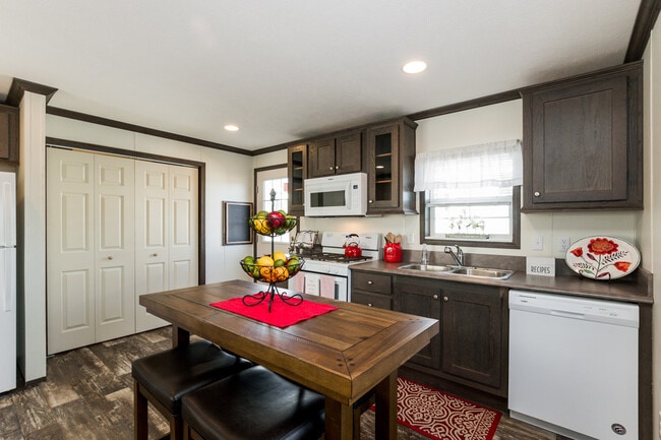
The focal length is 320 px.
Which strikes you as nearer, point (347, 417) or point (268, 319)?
point (347, 417)

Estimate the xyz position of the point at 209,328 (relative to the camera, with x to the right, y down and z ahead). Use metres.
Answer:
(-0.49, 0.44, 1.33)

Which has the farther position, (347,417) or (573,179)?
(573,179)

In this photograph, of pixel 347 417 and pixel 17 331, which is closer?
pixel 347 417

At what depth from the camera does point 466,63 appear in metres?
2.22

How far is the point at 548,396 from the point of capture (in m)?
2.04

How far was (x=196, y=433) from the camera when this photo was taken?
4.28 feet

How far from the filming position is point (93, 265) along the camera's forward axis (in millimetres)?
3412

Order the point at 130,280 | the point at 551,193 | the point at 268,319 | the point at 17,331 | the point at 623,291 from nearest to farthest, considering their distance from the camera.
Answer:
the point at 268,319 → the point at 623,291 → the point at 551,193 → the point at 17,331 → the point at 130,280

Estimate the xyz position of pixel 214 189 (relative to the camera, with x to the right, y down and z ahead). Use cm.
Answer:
(-160, -42, 448)

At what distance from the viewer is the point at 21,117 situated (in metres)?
2.67

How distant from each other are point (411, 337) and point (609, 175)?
1.90 m

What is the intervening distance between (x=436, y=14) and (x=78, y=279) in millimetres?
3908

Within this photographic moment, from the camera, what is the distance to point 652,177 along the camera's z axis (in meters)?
1.80

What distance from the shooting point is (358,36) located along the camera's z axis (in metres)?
1.92

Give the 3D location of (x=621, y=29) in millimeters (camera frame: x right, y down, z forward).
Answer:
(1652, -1078, 1842)

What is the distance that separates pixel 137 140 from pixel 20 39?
1.81m

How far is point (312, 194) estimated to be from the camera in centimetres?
377

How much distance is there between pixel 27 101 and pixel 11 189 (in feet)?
2.37

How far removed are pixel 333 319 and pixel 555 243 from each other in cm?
210

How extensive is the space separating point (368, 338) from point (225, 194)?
390 cm

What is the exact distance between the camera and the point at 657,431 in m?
1.58

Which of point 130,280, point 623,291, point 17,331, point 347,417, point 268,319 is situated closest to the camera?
point 347,417
